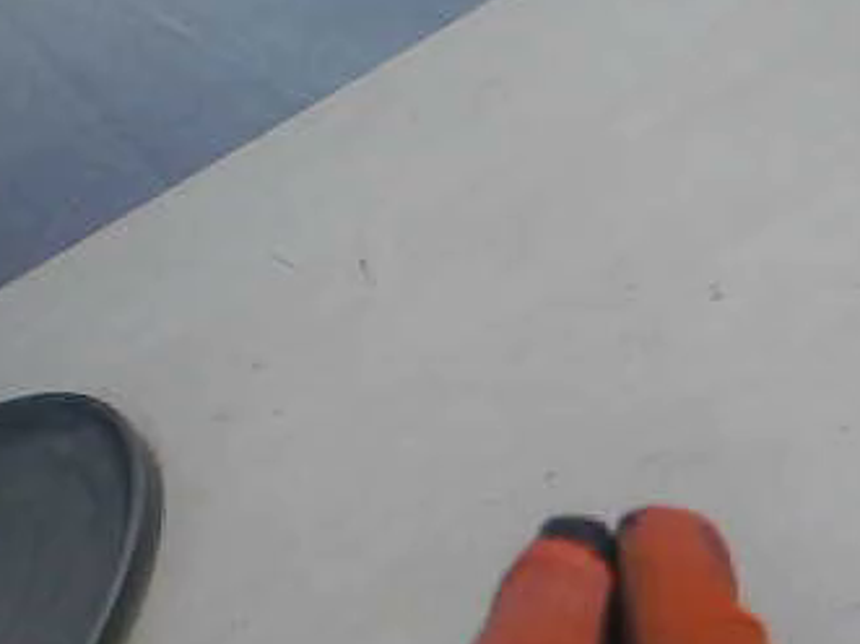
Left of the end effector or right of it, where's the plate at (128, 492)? The plate at (128, 492)? left.
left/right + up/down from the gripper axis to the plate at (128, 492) It's 7.1 inches left and 6.8 inches down.
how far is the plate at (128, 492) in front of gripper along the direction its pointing 12.7 inches ahead.
